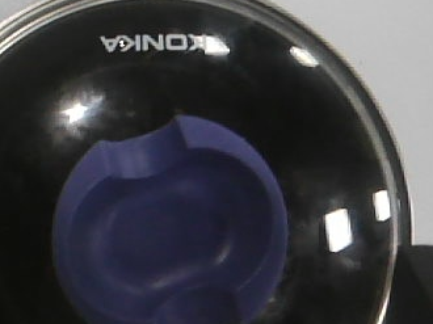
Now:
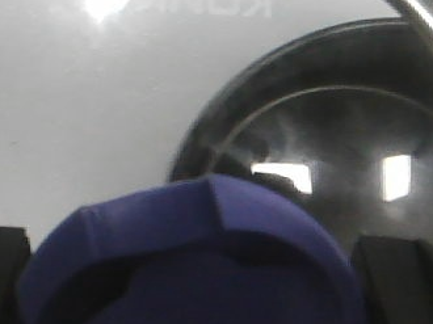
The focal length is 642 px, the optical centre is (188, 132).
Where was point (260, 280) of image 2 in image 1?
moved
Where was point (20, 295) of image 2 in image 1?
on the gripper
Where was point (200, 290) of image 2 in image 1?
moved
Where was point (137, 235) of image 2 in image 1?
moved
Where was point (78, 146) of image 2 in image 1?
out of view
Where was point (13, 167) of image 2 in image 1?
out of view
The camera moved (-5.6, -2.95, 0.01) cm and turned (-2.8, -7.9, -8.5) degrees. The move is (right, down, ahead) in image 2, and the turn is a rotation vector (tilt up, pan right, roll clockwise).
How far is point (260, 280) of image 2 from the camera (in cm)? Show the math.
Same point in image 1: it moved, so can't triangulate
Estimated depth ≈ 9.6 cm
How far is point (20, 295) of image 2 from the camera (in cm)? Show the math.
Same point in image 1: it moves with the camera, so can't triangulate
Estimated depth ≈ 9.2 cm
